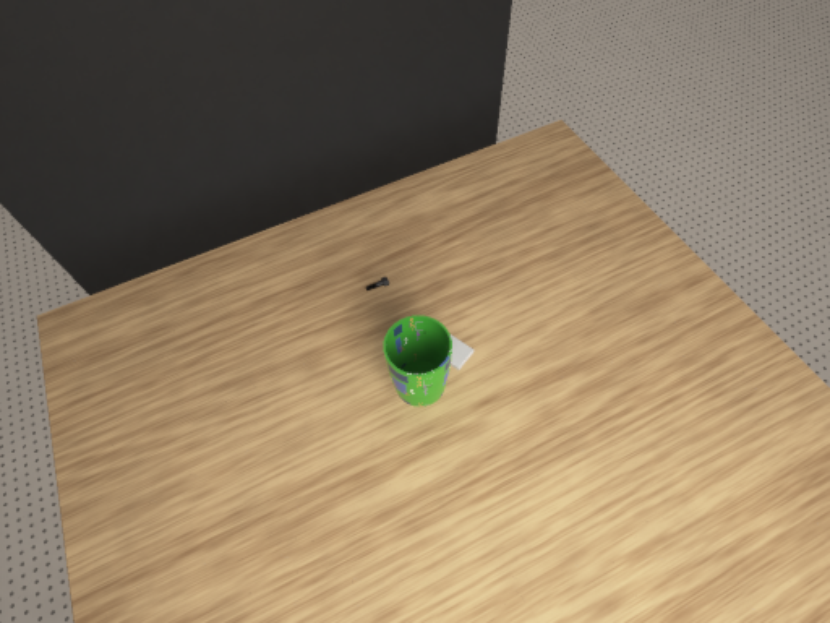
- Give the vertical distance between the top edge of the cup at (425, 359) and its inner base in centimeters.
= 9.5
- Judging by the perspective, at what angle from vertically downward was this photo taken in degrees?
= 32
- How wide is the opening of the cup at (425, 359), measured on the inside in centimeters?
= 7.1
